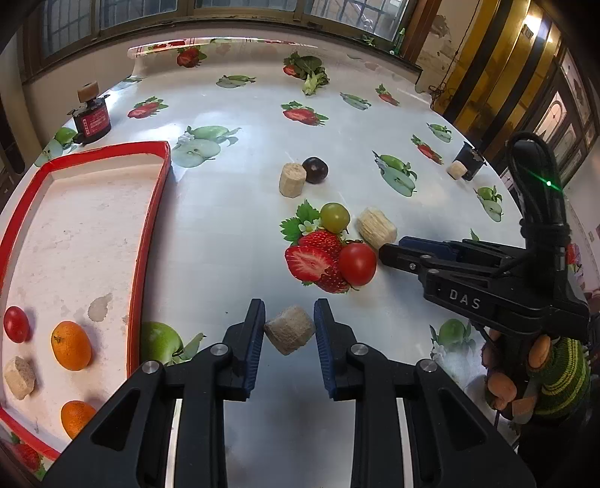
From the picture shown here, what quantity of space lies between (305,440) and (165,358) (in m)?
0.111

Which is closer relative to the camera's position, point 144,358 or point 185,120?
point 144,358

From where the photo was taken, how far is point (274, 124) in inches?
11.70

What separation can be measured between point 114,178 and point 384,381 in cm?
28.7

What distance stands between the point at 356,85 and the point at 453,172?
1.162 ft

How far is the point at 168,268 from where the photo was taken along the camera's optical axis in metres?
0.163

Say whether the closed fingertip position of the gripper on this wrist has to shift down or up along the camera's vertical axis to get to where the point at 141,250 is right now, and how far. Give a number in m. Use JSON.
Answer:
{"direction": "up", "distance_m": 0.032}

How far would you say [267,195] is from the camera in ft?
0.728

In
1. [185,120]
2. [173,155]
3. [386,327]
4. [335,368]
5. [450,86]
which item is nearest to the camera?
[335,368]

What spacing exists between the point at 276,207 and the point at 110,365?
19.6cm

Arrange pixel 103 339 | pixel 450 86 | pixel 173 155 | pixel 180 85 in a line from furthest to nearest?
pixel 450 86 → pixel 180 85 → pixel 173 155 → pixel 103 339

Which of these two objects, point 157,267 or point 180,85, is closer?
point 157,267

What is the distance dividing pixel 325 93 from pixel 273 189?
1.141 feet

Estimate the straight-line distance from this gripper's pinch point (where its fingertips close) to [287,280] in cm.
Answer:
4.9

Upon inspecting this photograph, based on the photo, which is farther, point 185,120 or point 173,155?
point 185,120

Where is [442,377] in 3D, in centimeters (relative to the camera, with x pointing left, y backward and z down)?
(-5.2, -5.6, 4.4)

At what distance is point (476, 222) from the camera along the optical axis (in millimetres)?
291

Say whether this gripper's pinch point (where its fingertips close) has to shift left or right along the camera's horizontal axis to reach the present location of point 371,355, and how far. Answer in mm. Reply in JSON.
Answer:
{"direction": "right", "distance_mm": 31}

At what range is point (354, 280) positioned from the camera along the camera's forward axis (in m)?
0.175

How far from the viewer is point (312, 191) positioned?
0.237 m

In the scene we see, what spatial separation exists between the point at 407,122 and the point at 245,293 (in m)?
0.539

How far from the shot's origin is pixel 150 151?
20.2 cm

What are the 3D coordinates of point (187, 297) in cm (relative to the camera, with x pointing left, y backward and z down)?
(7.4, -15.5, 3.8)

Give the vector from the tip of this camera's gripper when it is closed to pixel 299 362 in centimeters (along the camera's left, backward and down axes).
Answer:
(-0.8, -1.6, 4.6)

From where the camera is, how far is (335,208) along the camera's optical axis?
0.654 ft

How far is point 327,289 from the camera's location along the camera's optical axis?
0.180 metres

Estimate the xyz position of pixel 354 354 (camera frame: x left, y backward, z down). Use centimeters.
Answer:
(-2.5, -7.7, 4.0)
